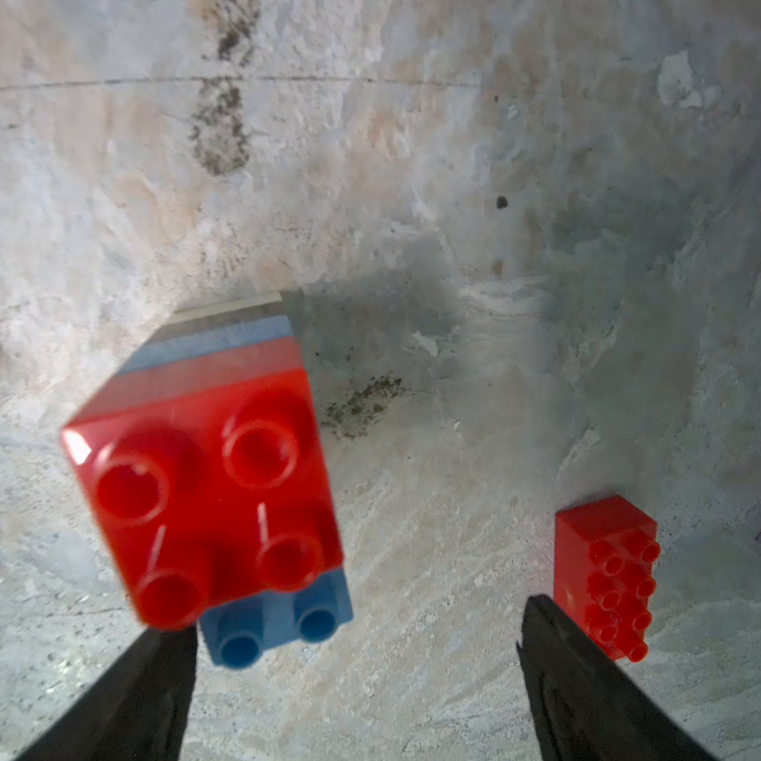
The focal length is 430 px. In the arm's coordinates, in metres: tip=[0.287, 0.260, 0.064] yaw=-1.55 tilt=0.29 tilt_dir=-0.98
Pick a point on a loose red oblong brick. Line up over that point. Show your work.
Loose red oblong brick: at (601, 567)
Going straight down, the gripper lands at: (314, 476)
Offset right in the image ≈ 0.104 m
Offset up in the image ≈ -0.035 m
Image right, in the arm's axes = (cos(yaw), sin(yaw)) = (cos(-1.55), sin(-1.55)) = (0.021, -1.000)
Image up, in the arm's axes = (-sin(yaw), cos(yaw)) = (1.000, 0.021)
Move = offset right × image right + offset up × image up = 0.104 × (0.021, -1.000) + (-0.035) × (1.000, 0.021) = (-0.033, -0.105) m
Target = tip + move = (0.287, 0.260) + (-0.033, -0.105) = (0.254, 0.155) m
Length of the move = √((-0.033)² + (-0.105)²) = 0.110 m
Lined up before moving (within 0.02 m)? 0.110 ≥ 0.02, so no
